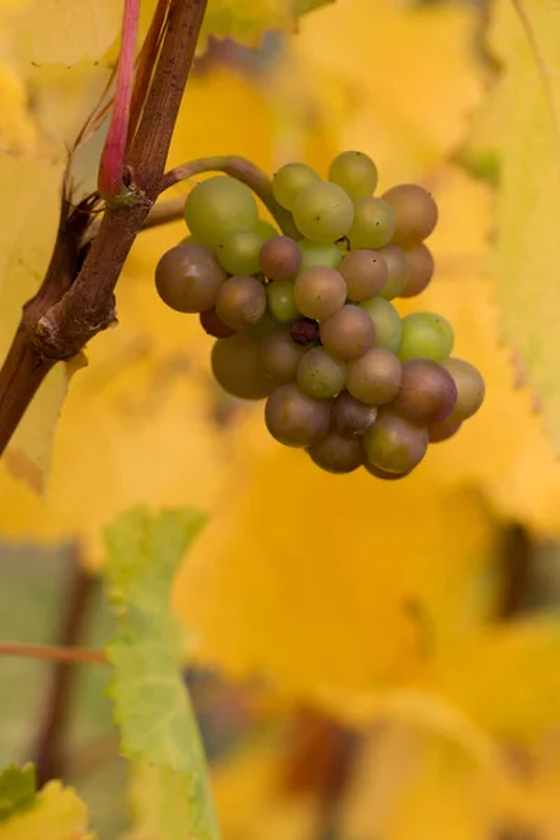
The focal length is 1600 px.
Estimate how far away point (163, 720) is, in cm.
34.9
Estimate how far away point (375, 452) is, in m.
0.311
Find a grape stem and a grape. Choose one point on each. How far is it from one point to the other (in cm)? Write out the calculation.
Grape stem: pixel (235, 172), depth ≈ 31.9 cm
Grape: pixel (220, 209), depth ≈ 31.2 cm
Difference in the image plane ≈ 0.9 cm
Depth difference = 31.9 − 31.2 = 0.7 cm
Total distance = √(difference in the image plane² + depth difference²) = √(0.9² + 0.7²) = 1.1 cm
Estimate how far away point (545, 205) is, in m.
0.350
